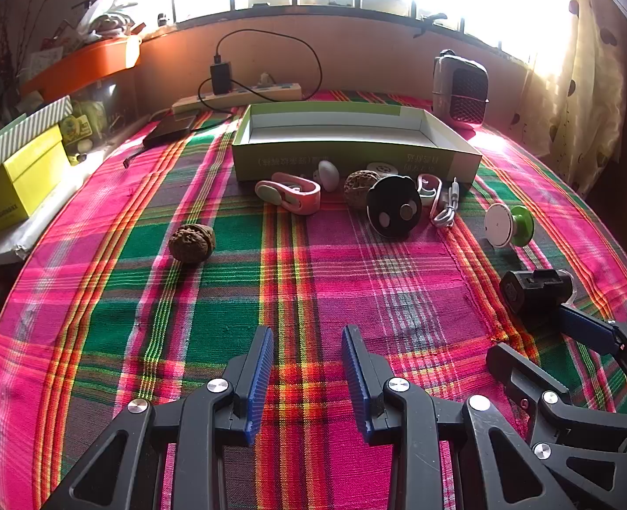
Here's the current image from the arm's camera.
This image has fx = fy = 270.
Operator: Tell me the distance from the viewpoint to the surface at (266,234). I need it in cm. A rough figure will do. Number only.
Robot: 18
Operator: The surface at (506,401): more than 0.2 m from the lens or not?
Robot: nope
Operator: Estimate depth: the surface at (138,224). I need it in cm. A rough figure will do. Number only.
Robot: 19
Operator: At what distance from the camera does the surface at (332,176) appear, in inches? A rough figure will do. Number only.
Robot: 8
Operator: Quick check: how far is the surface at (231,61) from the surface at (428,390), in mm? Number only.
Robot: 664
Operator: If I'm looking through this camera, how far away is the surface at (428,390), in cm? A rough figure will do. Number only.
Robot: 11
